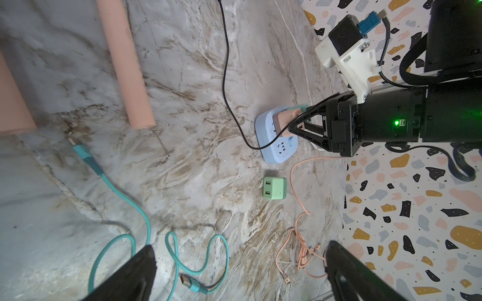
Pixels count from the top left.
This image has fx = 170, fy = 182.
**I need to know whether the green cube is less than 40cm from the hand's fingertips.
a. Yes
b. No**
a

